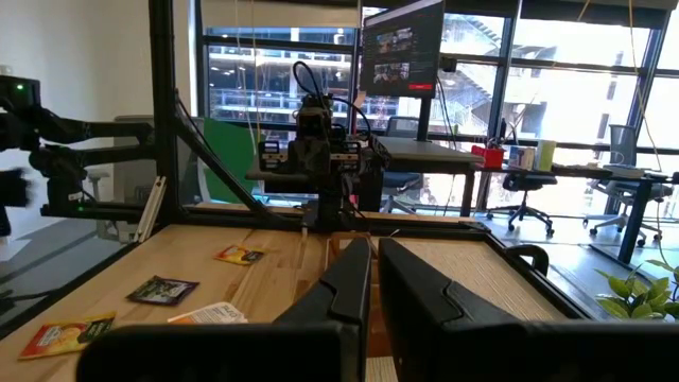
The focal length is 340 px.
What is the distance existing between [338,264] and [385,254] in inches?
0.57

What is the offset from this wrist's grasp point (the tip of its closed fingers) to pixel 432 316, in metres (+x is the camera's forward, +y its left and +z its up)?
(-0.048, -0.005, -0.003)

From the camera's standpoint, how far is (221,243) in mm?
682

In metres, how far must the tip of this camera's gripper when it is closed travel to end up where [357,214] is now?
0.80

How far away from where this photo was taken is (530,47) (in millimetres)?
3534

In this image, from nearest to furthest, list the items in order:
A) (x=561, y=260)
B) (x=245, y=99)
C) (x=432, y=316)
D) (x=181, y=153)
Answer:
1. (x=432, y=316)
2. (x=181, y=153)
3. (x=561, y=260)
4. (x=245, y=99)

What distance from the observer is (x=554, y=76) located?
11.811ft

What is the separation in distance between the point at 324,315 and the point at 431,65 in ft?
3.80

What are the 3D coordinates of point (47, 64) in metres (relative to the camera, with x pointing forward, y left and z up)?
(2.155, 1.881, 0.804)

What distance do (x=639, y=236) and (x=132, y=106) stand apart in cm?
470.8

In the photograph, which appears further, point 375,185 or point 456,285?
point 375,185

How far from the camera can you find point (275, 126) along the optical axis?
11.520 ft

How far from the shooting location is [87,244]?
665mm

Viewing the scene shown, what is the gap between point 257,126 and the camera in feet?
11.30

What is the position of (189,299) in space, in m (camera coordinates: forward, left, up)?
(0.488, 0.222, -0.153)

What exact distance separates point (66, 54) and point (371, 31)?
217.9 cm

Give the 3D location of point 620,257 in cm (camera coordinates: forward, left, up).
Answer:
(295.0, -235.9, -56.2)

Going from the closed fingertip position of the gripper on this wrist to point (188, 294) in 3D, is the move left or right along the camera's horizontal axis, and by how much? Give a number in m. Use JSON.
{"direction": "left", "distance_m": 0.239}

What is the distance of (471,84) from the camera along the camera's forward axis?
3576mm

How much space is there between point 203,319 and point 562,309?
51.9cm

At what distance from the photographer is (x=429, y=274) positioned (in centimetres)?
7.8

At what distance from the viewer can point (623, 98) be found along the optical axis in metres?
3.66

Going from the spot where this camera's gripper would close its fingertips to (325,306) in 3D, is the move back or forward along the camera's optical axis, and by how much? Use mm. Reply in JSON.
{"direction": "back", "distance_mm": 45}

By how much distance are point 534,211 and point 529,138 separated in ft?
2.59

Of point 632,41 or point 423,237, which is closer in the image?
point 423,237

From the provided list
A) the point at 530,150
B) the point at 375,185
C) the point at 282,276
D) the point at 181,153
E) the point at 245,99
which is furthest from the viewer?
the point at 245,99

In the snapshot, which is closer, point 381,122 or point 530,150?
point 530,150
